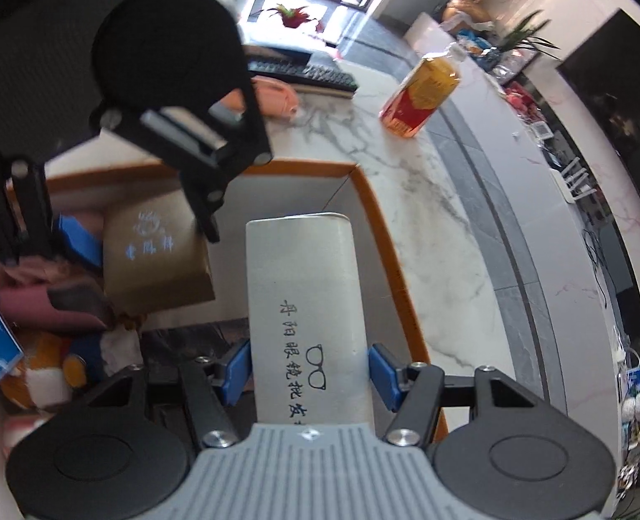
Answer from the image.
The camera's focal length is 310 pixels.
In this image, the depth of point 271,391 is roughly 4.6 inches.
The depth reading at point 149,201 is 6.8 inches.
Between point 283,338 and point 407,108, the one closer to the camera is point 283,338.
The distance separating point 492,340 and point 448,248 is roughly 5.8 inches.
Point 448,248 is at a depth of 16.5 inches.
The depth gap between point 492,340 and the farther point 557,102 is 34.9 inches.
